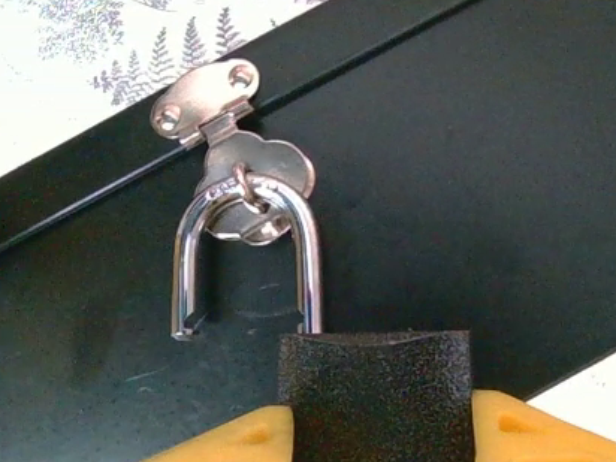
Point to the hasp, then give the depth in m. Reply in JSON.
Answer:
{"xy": [220, 115], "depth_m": 0.123}

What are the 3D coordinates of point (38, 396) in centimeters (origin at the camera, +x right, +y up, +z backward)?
(-5.0, -3.1, -11.6)

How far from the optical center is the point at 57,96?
34.4 cm

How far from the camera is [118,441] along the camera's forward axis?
0.111 metres

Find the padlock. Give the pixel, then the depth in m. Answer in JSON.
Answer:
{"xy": [374, 376], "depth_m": 0.095}

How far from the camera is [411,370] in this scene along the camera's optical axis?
0.308 ft

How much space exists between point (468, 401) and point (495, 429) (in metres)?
0.011

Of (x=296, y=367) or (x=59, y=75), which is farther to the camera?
(x=59, y=75)

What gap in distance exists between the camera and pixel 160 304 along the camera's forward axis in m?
0.115

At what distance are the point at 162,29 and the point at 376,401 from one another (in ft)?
0.979

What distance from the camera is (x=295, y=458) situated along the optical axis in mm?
87

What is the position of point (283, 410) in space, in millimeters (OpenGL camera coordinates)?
(-3, -27, -88)

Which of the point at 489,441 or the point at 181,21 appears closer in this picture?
the point at 489,441

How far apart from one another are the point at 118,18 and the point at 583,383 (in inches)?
12.44

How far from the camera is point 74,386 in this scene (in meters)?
0.115

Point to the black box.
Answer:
(561, 133)

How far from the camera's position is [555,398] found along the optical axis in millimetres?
251

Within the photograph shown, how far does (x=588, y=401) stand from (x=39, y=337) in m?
0.225

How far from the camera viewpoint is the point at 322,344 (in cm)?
9.6

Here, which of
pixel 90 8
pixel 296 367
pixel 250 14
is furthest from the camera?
pixel 90 8
